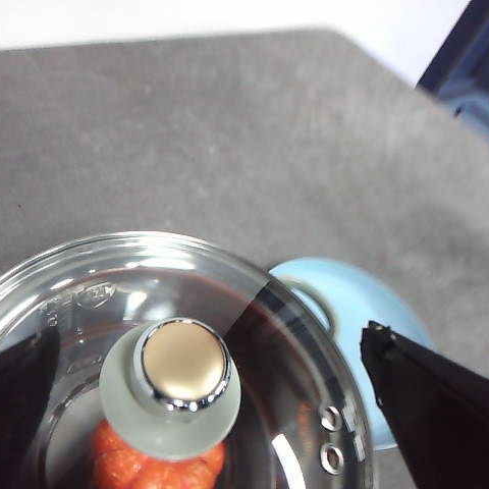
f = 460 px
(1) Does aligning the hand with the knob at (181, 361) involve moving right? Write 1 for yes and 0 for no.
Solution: 0
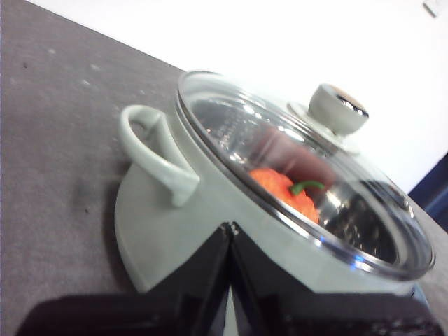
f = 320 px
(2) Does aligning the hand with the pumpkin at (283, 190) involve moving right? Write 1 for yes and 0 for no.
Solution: 1
